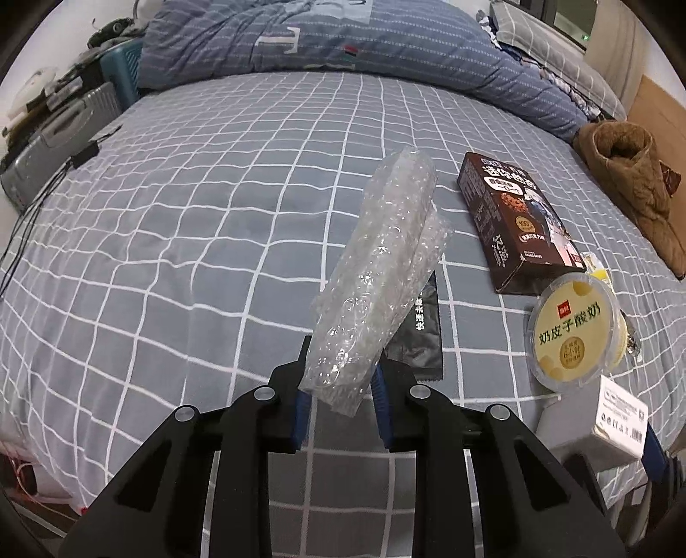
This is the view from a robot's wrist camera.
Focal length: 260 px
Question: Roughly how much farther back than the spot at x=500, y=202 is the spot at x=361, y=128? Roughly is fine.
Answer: Approximately 16 centimeters.

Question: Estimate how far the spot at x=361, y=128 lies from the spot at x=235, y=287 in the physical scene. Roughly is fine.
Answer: Approximately 30 centimeters.

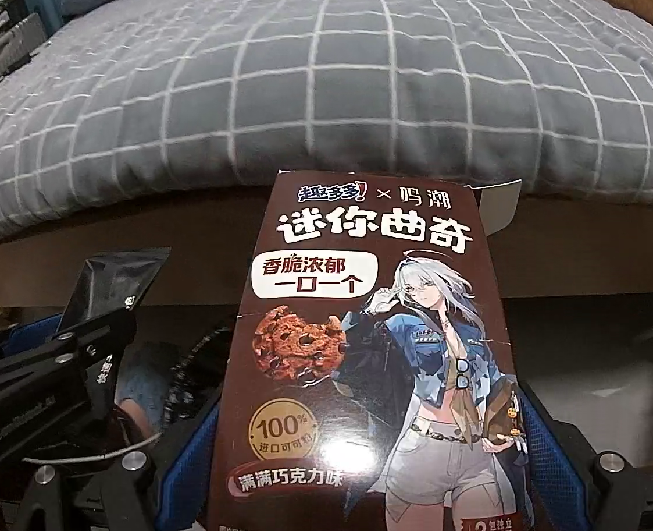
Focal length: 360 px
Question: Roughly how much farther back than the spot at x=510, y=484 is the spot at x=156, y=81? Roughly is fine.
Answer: Approximately 14 centimeters.

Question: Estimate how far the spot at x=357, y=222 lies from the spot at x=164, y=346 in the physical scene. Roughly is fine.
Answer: Approximately 64 centimeters.

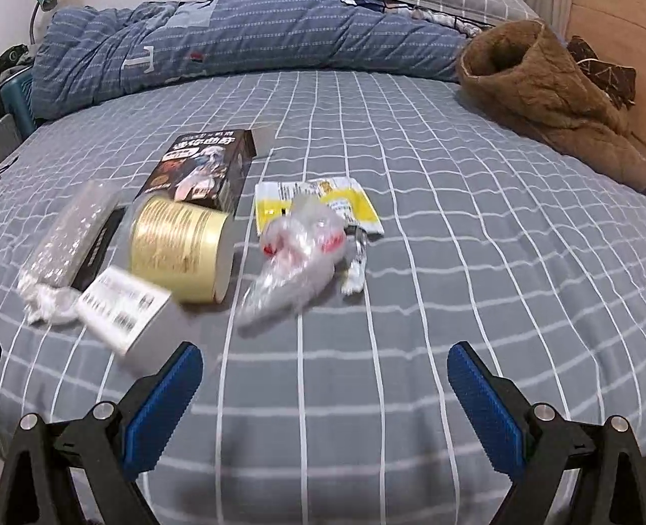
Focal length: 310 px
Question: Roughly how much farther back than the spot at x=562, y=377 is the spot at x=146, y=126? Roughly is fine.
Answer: Approximately 35 centimeters.

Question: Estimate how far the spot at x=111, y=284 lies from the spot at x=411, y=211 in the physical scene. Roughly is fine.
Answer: Approximately 27 centimeters.

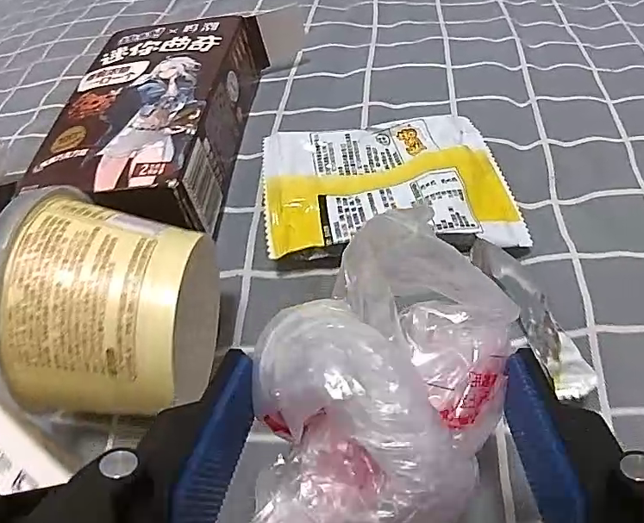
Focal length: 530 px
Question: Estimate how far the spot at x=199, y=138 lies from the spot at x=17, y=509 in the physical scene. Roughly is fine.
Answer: Approximately 18 centimeters.

